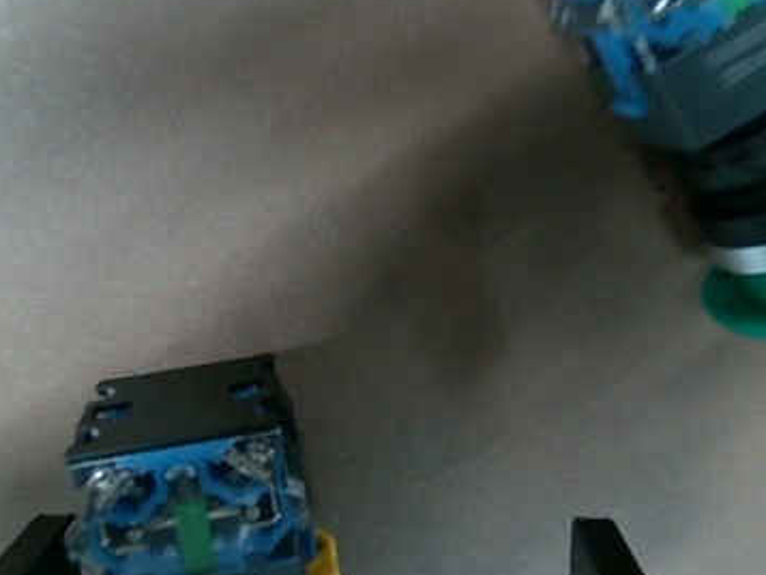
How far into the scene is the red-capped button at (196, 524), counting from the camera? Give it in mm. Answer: About 127 mm
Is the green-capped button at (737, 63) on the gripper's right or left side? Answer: Right
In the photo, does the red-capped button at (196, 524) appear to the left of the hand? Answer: Yes
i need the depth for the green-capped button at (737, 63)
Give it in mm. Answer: About 123 mm
